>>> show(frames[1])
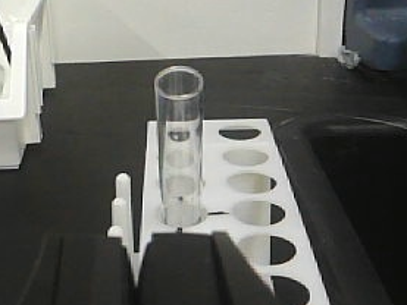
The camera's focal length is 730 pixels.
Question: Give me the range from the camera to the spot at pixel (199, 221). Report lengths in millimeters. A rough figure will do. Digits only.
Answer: 324

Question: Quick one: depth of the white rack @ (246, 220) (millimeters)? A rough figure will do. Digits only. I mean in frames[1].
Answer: 340

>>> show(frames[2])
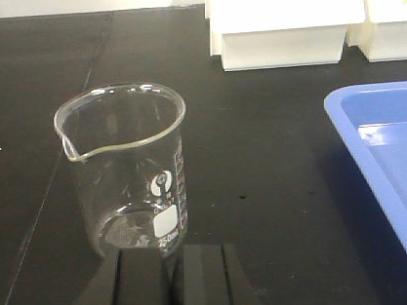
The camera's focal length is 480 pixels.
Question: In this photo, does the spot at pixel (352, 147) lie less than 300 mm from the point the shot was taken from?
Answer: no

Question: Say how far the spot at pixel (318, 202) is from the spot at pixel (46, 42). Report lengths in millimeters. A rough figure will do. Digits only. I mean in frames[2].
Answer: 475

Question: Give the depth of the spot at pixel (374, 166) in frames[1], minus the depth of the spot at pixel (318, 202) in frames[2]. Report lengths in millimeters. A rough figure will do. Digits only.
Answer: 306

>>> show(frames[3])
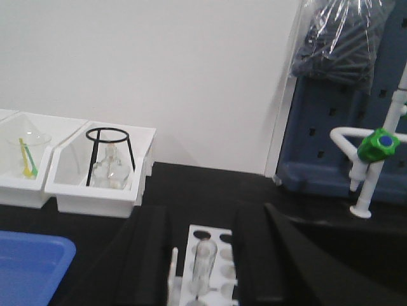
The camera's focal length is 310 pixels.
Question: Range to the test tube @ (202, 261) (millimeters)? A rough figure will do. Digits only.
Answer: 329

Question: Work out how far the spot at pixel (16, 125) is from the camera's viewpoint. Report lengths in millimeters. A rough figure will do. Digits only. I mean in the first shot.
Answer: 557

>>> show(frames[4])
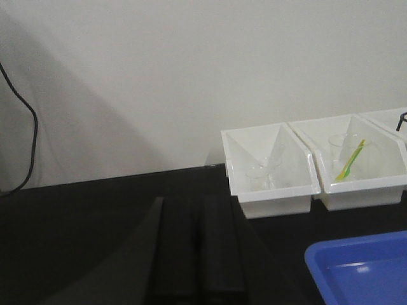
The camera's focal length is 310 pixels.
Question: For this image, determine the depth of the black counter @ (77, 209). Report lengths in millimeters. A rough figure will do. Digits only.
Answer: 735

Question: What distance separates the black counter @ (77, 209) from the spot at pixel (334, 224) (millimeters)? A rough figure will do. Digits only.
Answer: 548

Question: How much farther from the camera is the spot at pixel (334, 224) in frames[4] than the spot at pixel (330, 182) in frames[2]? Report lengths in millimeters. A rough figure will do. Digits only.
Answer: 171

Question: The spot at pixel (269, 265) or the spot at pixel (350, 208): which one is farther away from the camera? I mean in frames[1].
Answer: spot at pixel (350, 208)

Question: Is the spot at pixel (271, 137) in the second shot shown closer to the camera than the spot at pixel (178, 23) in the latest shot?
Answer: yes

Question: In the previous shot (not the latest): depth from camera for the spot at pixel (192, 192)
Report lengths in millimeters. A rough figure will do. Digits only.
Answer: 699

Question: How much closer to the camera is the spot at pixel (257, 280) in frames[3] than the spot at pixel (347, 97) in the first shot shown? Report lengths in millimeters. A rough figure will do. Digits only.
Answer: 640

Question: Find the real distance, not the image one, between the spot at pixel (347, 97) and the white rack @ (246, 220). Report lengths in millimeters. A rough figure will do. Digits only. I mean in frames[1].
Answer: 404

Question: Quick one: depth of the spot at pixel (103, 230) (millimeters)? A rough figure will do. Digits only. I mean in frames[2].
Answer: 291

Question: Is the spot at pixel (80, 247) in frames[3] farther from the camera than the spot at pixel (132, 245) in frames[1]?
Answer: yes

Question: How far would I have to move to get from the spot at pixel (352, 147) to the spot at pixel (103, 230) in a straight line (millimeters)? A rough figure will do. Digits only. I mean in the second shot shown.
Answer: 188

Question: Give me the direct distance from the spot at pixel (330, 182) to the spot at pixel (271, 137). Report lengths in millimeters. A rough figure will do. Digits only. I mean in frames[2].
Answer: 75

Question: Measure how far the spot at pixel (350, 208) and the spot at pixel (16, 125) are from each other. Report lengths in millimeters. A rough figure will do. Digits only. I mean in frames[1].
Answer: 308

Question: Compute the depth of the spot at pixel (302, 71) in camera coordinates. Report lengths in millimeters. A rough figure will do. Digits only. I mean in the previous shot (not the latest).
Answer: 657

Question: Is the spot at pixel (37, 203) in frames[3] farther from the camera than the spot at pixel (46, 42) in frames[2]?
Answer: no

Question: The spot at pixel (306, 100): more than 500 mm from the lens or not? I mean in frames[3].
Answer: yes

